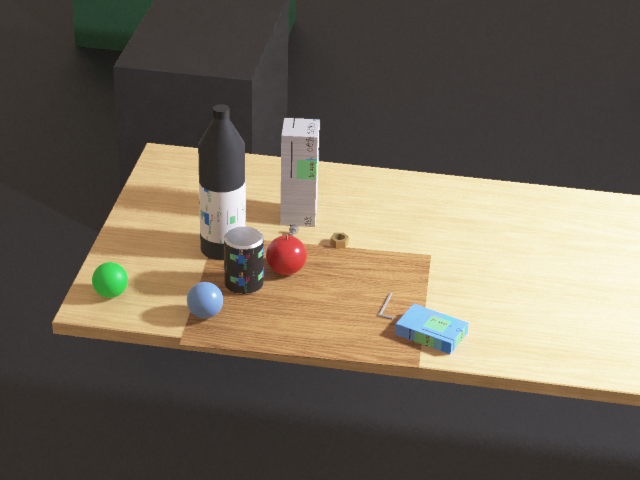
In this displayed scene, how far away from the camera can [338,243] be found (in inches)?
115.03

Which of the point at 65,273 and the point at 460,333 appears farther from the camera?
the point at 65,273

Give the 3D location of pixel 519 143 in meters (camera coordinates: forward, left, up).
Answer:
(5.136, -0.688, 0.333)

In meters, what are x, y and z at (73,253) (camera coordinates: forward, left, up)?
(4.511, 0.746, -0.041)

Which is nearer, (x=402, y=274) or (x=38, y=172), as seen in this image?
(x=402, y=274)

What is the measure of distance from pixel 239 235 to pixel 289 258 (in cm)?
11.1

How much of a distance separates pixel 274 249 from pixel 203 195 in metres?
0.169

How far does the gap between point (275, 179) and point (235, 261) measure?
0.431m

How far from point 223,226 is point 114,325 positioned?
295 mm

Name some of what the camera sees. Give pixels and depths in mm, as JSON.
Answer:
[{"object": "box", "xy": [431, 328], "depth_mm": 2678}, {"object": "ball", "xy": [110, 279], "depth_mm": 2733}]

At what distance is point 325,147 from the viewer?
507.9 centimetres

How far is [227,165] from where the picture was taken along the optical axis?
9.082ft

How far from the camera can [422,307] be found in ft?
8.957

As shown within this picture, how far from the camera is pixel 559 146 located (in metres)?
5.126

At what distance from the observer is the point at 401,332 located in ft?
8.828

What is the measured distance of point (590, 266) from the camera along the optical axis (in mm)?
2902

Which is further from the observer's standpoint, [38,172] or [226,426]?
[38,172]

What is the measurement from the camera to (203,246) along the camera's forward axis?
288.9 centimetres
